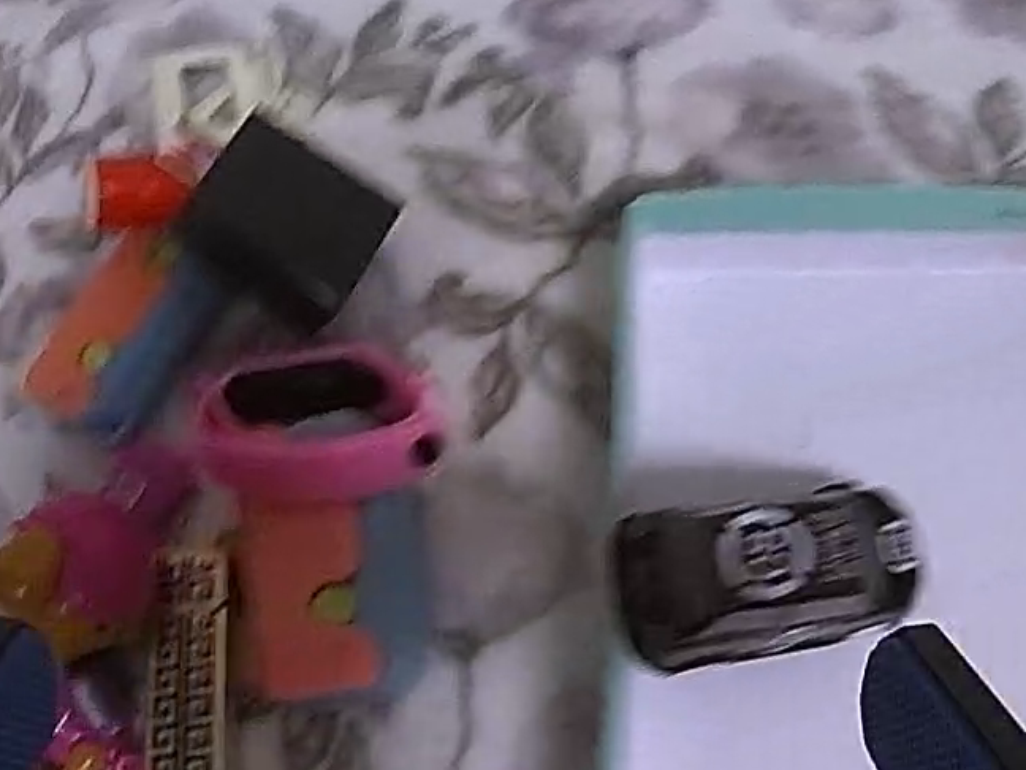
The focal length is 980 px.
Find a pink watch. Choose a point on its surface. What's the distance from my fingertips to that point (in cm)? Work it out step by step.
Where the fingertips would meet: at (459, 608), depth: about 12.9 cm
Pink watch: at (254, 407), depth: about 24.6 cm
Ahead = object depth - fingertip depth = 24.6 - 12.9 = 11.7 cm
Right of the fingertips: about -5.1 cm
Down from the fingertips: about -1.9 cm
Straight-line distance = sqrt(ahead^2 + right^2 + down^2) = sqrt(11.7^2 + (-5.1)^2 + (-1.9)^2) = 12.9 cm
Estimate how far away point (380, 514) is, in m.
0.222
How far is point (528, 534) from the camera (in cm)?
23.0
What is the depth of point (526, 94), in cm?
30.3
